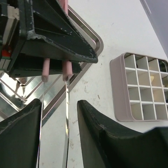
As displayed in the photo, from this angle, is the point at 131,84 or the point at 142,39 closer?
the point at 131,84

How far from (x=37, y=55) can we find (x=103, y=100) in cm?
31.9

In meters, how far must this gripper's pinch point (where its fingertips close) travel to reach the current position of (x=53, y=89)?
0.213

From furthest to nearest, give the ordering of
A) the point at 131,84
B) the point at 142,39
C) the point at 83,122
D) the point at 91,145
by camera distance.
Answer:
the point at 142,39, the point at 131,84, the point at 83,122, the point at 91,145

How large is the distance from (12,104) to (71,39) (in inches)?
9.03

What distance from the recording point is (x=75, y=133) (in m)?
0.356

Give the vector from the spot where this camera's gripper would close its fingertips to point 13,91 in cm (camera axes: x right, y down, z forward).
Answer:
(-12.9, -0.1, 16.2)

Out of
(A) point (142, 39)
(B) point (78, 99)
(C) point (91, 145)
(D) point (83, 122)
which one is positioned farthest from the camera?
(A) point (142, 39)

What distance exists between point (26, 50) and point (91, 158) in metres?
0.084

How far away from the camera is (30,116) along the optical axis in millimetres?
93

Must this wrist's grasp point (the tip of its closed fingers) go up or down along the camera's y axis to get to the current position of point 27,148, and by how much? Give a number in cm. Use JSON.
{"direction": "down", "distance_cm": 1.7}

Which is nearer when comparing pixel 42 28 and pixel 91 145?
pixel 91 145

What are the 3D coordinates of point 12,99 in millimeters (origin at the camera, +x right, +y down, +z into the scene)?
(-152, 32, 305)

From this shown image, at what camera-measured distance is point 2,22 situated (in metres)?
0.086

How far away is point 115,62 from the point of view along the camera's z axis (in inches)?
17.36

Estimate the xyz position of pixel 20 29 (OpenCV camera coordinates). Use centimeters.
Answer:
(-4.0, -3.4, 9.0)

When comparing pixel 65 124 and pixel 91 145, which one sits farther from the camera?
pixel 65 124

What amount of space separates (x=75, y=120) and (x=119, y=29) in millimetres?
341

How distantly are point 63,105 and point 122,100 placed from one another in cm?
15.1

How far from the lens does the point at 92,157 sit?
7.9 centimetres

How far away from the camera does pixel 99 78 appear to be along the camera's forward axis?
43.0cm

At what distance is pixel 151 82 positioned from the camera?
0.469 m

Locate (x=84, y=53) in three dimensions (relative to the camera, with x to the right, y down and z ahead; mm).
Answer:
(0, -29, 145)

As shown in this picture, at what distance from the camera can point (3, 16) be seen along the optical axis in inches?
3.26

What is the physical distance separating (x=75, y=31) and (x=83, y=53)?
0.076ft

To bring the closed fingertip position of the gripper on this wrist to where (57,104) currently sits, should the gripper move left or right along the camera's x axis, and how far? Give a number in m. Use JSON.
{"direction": "left", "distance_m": 0.037}

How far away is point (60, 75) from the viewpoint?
0.375 meters
